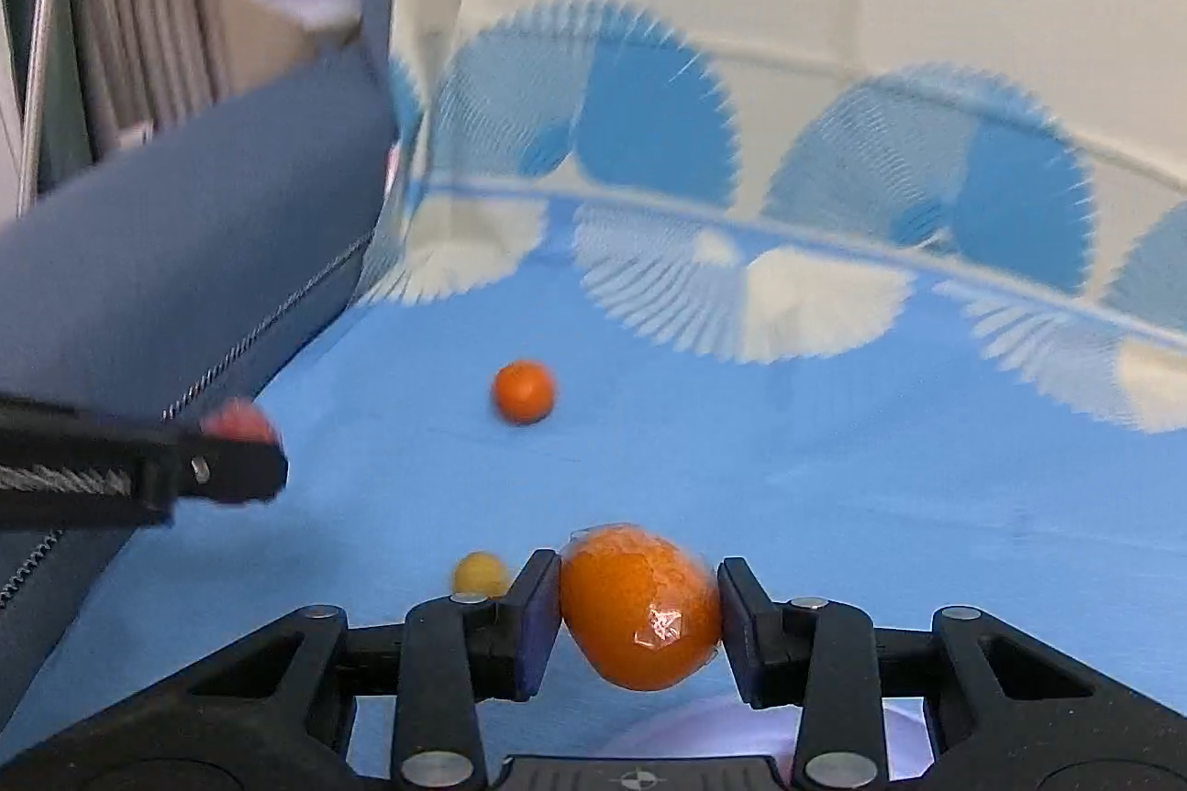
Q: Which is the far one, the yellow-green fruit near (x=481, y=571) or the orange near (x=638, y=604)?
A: yellow-green fruit
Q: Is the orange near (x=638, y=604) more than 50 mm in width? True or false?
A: False
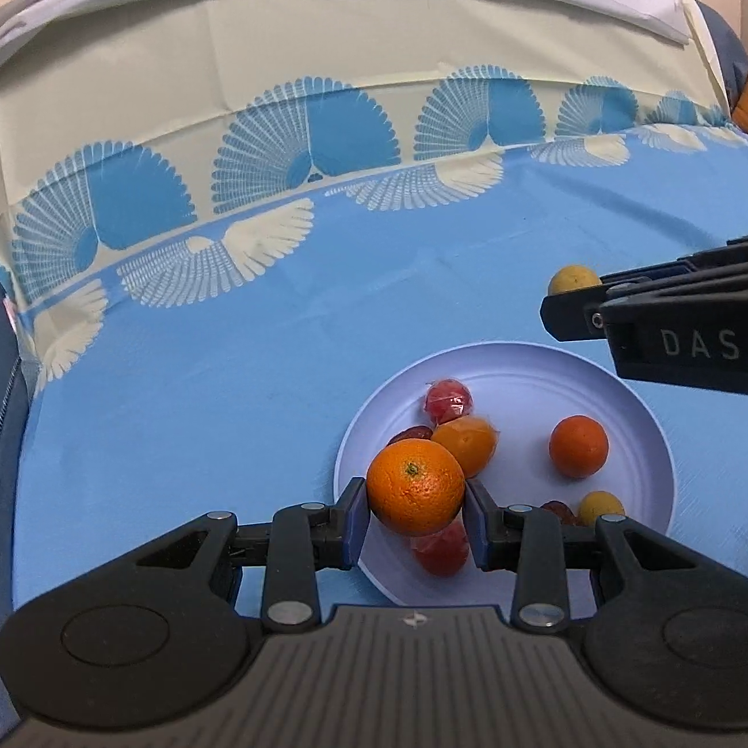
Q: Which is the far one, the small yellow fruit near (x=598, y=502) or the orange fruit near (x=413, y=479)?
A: small yellow fruit
